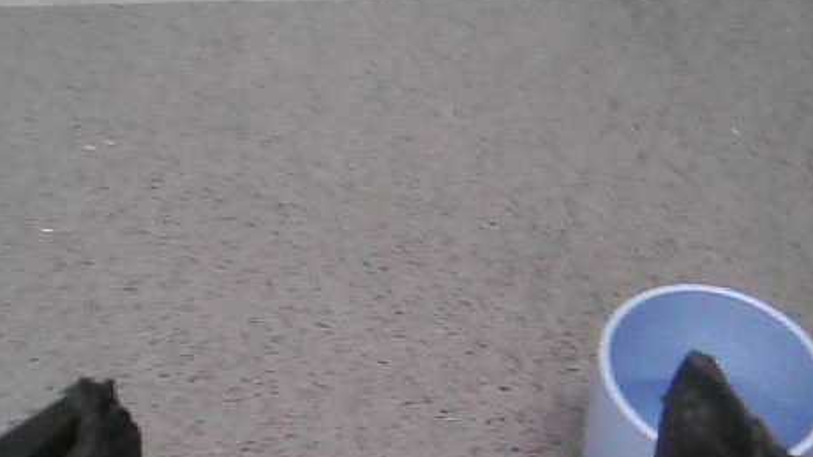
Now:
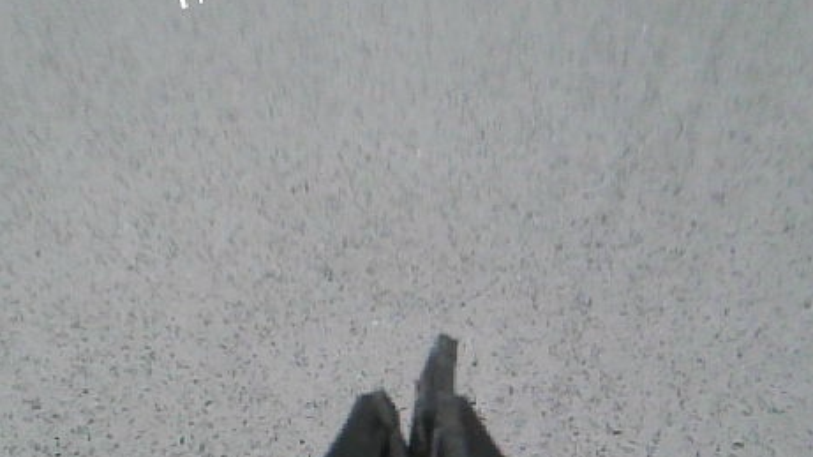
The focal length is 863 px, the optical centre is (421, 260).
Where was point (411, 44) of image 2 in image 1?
[327, 201]
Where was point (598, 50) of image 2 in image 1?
[517, 214]
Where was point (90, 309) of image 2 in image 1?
out of view
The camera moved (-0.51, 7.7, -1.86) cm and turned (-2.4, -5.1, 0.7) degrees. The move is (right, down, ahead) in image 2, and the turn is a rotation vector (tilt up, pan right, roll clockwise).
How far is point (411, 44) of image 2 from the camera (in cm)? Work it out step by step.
Match in image 1: (327, 201)
Lens distortion: small
Corrected for the turn = (327, 201) rotated by (2.4, 5.1, -0.7) degrees = (403, 166)
Shift in y = 166 - 44 = 122 px
Pixels from centre = 166 - 260 = -94 px
Depth = (focal length * move down - pixels from centre * move ahead) / shift = (863 * 7.7 - (-94) * (-1.86)) / 122 = (6645.1 - 174.84) / 122 = 6470.26 / 122 = 53.0 cm
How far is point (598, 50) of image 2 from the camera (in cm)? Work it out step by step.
Match in image 1: (517, 214)
Lens distortion: small
Corrected for the turn = (517, 214) rotated by (2.4, 5.1, -0.7) degrees = (595, 175)
Shift in y = 175 - 50 = 125 px
Pixels from centre = 175 - 260 = -85 px
Depth = (focal length * move down - pixels from centre * move ahead) / shift = (863 * 7.7 - (-85) * (-1.86)) / 125 = (6645.1 - 158.1) / 125 = 6487 / 125 = 51.9 cm
